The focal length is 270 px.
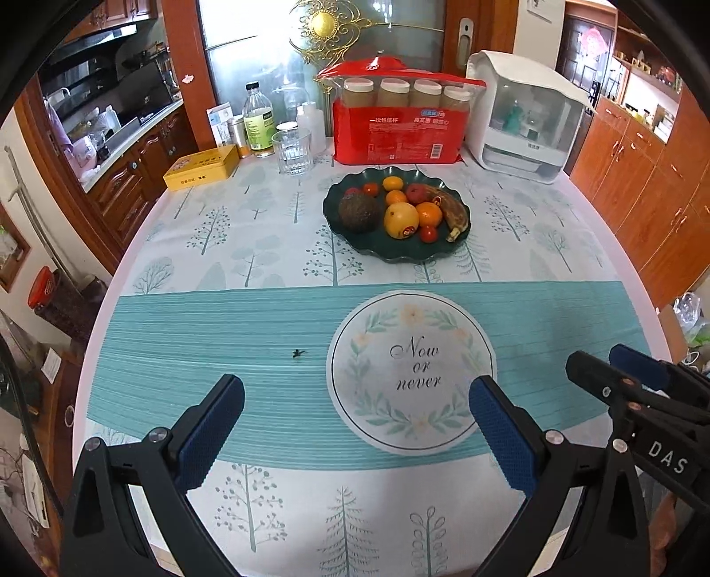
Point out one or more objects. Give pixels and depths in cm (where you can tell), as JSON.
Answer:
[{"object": "dark green wavy plate", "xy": [382, 249], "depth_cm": 38.9}, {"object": "white cup cabinet", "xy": [524, 116], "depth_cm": 41.7}, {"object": "sticker", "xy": [408, 231], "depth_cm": 38.0}, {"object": "spotted banana", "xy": [453, 211], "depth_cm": 38.5}, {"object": "yellow tin", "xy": [202, 167], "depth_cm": 50.1}, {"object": "glass", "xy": [292, 151]}]

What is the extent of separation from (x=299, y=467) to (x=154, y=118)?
203.5 cm

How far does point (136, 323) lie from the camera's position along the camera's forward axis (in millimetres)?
334

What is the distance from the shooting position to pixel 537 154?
45.2 cm

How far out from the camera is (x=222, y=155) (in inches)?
20.46

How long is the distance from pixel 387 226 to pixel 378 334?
161mm

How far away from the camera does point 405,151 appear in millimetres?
509

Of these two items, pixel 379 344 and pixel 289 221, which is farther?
pixel 289 221

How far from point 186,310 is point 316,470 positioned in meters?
0.282

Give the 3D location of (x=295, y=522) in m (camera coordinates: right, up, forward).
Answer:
(-0.059, -0.227, 0.206)

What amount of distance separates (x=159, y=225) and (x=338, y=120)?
0.432 meters

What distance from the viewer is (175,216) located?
1.557 feet

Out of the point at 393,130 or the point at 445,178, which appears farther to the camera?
the point at 445,178

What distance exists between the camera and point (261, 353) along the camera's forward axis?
312mm

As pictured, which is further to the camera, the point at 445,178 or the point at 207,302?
the point at 445,178

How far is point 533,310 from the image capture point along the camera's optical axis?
1.107 ft

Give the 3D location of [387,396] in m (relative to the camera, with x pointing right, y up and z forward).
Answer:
(0.037, -0.104, 0.283)

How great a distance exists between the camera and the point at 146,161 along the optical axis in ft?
3.723
